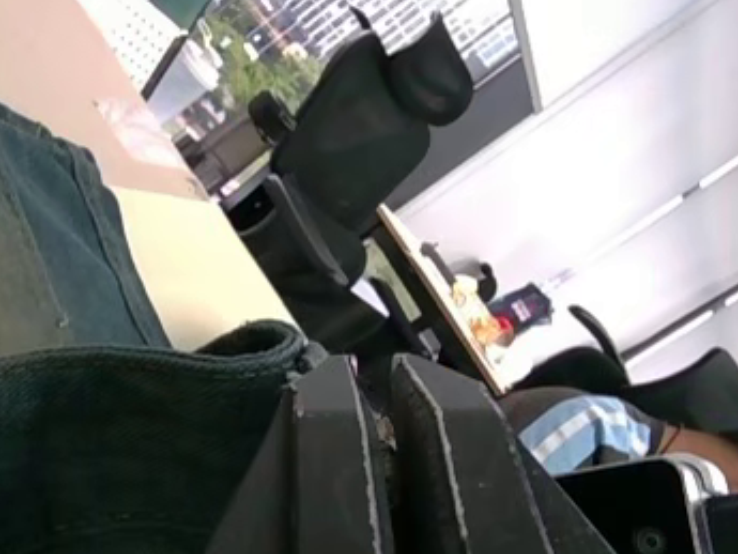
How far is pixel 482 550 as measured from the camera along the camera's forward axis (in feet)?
0.21

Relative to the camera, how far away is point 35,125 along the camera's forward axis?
1.274 feet

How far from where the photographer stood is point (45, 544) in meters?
0.16

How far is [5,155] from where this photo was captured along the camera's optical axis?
1.132 ft

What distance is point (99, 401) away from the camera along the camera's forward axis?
14.2 centimetres

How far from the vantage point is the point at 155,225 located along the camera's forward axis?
0.48 meters

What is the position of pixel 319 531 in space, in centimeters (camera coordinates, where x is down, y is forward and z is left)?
(1.9, 6.3, 0.4)

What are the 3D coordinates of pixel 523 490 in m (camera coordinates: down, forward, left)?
(0.018, 0.069, -0.013)

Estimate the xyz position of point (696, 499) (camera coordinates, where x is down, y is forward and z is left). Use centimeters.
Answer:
(5.6, 21.5, -8.3)

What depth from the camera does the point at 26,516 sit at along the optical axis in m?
0.16

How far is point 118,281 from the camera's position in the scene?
379 mm

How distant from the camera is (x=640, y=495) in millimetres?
219

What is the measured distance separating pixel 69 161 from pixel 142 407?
288mm
